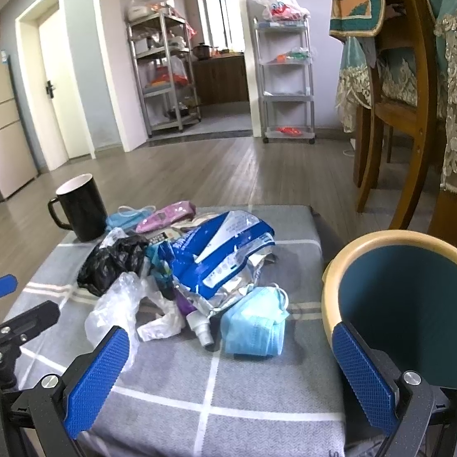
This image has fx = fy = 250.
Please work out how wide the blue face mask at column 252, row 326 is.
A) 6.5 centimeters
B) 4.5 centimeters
A
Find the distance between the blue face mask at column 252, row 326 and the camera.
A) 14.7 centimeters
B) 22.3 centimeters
B
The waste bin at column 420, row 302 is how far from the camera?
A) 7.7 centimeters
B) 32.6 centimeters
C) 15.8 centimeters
B
